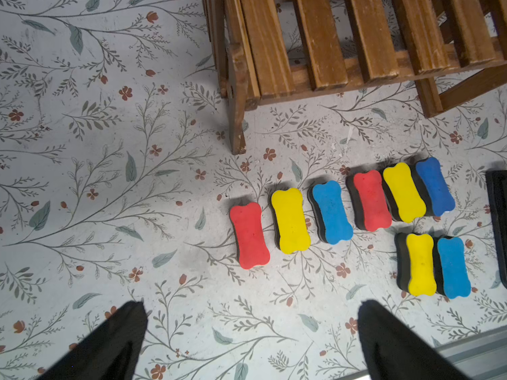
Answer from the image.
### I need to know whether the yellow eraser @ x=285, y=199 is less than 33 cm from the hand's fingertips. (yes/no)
Yes

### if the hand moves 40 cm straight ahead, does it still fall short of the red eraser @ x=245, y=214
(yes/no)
No

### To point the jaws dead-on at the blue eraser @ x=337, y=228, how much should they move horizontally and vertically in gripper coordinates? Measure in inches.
Right 4.2 in / down 3.2 in

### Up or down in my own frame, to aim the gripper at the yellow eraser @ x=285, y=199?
Down

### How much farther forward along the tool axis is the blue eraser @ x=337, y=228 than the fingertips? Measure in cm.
Approx. 16.0 cm

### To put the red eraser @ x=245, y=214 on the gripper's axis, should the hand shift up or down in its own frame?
Down

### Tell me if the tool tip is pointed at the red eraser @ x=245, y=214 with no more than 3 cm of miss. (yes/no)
No

